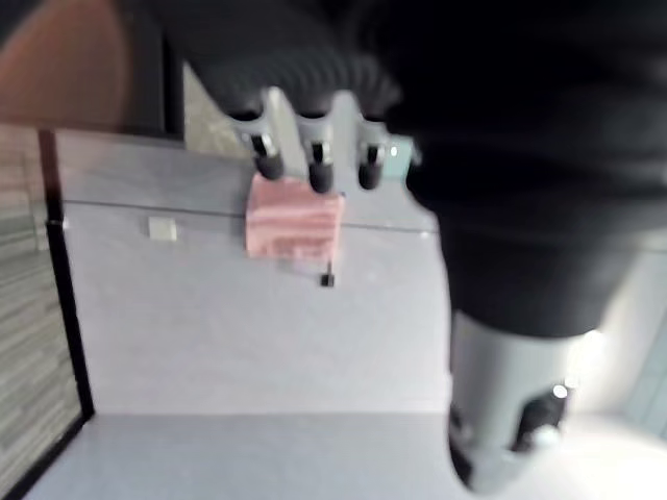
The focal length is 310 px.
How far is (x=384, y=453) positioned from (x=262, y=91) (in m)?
1.42

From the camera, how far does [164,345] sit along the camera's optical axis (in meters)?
1.28

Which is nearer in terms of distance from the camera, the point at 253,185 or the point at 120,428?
the point at 253,185

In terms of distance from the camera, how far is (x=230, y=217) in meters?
1.16

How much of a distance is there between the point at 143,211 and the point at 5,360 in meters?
0.59

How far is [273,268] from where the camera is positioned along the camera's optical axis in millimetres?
1232

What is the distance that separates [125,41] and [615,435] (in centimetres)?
224.1

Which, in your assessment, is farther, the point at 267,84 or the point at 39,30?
the point at 39,30

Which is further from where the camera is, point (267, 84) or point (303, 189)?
point (303, 189)

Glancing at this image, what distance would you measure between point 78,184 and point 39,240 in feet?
0.72

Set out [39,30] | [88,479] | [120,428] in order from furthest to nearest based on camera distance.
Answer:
1. [120,428]
2. [88,479]
3. [39,30]

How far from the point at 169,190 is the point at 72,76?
540 mm

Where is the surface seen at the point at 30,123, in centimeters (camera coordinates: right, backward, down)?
(-61.6, -61.8, -26.4)

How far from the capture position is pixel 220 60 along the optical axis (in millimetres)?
85

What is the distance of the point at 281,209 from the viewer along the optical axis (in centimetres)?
109.4

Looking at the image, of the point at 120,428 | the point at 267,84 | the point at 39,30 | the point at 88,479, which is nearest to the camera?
the point at 267,84

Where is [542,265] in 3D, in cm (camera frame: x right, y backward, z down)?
(3.7, -5.8, 0.2)

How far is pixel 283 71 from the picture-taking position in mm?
86

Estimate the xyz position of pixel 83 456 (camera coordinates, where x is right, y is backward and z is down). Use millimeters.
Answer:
(-899, -1086, 701)

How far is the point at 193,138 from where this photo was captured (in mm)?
641

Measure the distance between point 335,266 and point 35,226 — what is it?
39.59 inches

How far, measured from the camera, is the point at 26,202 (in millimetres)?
981

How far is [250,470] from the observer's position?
3.631 ft
